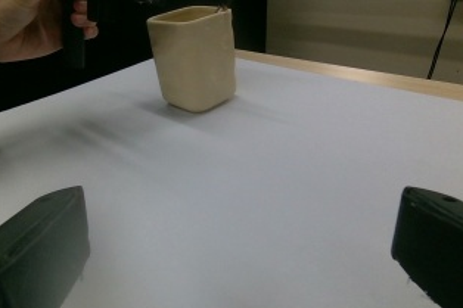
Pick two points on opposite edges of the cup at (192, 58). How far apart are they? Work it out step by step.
Real size ≈ 9.8 cm
Endpoints: (154, 63), (234, 54)
Apparent size = √((234 − 154)² + (63 − 54)²) = 81 px
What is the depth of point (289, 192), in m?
0.266
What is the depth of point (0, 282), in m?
0.055
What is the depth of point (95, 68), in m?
0.873
